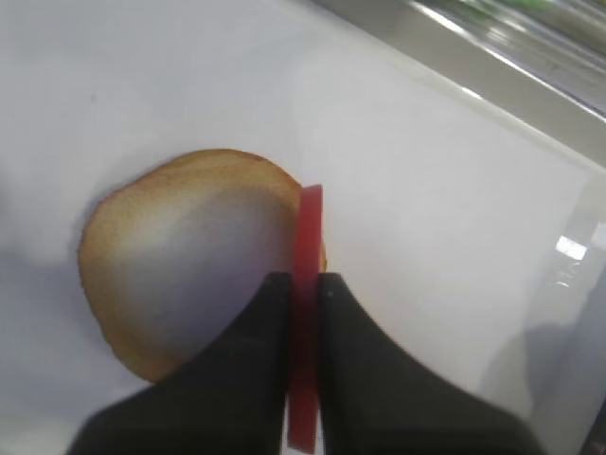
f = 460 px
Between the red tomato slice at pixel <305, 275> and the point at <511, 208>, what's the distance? I get 147 mm.
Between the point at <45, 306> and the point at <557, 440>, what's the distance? I get 236 mm.
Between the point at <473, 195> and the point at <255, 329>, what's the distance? I get 162 mm.
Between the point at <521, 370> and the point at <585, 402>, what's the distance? I get 29 mm.
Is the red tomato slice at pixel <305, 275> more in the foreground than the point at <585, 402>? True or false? True
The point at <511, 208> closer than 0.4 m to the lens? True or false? True
